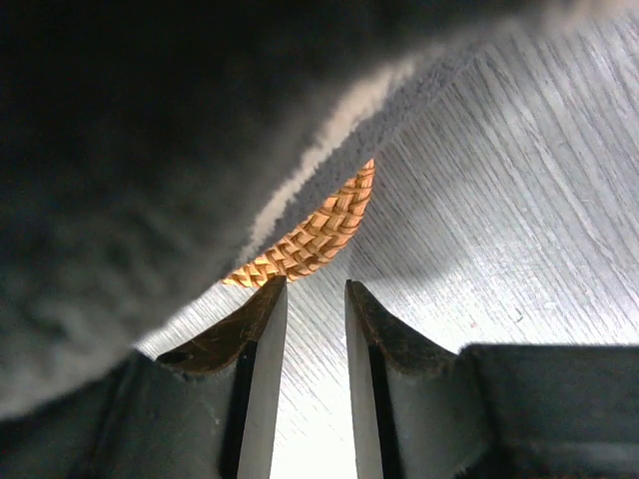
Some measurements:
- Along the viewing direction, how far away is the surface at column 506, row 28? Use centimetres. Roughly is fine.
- roughly 11 centimetres
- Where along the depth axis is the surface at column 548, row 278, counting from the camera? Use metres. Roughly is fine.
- roughly 0.14 metres
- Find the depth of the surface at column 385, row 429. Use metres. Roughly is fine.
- roughly 0.06 metres
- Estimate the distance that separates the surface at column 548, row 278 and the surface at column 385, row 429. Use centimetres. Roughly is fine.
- roughly 11 centimetres
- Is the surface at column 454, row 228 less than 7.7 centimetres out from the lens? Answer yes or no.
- no
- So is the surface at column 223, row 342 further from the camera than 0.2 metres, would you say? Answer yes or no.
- no
